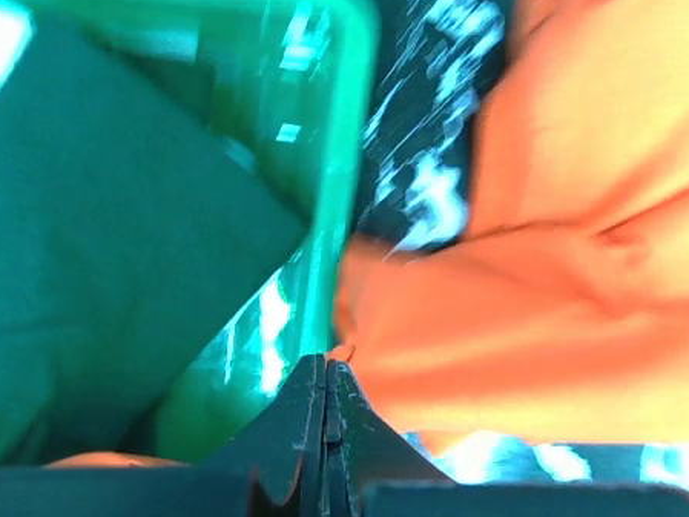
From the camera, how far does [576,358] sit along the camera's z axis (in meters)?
0.25

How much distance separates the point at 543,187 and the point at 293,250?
0.11 meters

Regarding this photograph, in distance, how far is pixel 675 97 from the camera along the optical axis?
237 mm

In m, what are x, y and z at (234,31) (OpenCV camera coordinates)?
(-0.047, -0.097, 0.260)

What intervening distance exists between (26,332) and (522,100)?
0.22 meters

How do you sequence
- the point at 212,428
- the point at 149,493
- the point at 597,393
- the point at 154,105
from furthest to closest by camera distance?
the point at 212,428
the point at 597,393
the point at 154,105
the point at 149,493

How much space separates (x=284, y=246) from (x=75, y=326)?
0.09m

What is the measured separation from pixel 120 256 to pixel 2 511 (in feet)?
0.73

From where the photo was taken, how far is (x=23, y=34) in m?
0.22

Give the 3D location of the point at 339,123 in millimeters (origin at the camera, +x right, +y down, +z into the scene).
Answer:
(-2, -46, 209)

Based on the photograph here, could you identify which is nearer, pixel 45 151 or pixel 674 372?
pixel 45 151

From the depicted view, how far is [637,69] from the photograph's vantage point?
0.23 metres

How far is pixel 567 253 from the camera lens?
9.68 inches

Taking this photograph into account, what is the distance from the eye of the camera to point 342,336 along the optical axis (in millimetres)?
257

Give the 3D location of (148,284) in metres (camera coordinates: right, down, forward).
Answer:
(-0.083, 0.011, 0.250)

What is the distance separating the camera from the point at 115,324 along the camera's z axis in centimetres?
25.1

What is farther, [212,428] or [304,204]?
[212,428]

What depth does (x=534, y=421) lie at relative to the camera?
0.24 metres

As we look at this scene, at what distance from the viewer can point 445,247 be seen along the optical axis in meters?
0.27

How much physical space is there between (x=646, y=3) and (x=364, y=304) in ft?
0.50

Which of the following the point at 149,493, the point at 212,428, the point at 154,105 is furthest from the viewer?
the point at 212,428

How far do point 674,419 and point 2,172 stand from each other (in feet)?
0.93
